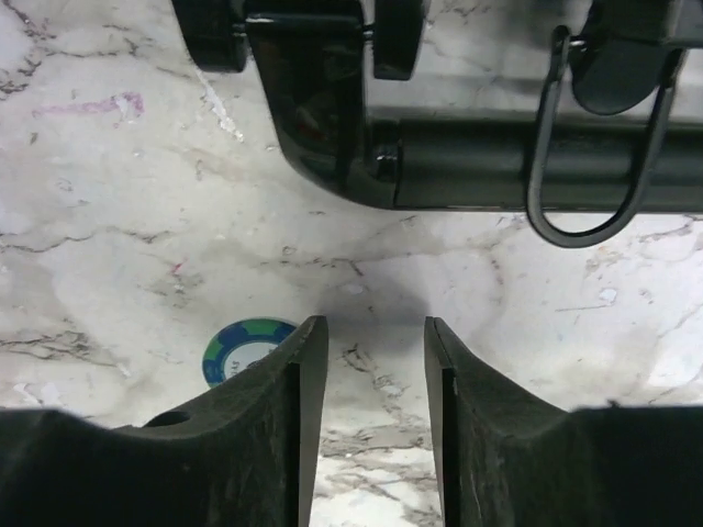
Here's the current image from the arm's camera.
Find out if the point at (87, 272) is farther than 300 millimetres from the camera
no

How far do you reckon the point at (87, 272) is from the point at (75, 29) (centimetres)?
Approximately 6.6 centimetres.

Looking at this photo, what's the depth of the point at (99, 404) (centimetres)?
I'd estimate 17.3 centimetres.

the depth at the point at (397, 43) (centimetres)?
The depth is 6.8 centimetres.

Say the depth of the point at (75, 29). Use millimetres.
Roughly 113 millimetres.

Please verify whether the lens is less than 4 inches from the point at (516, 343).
no

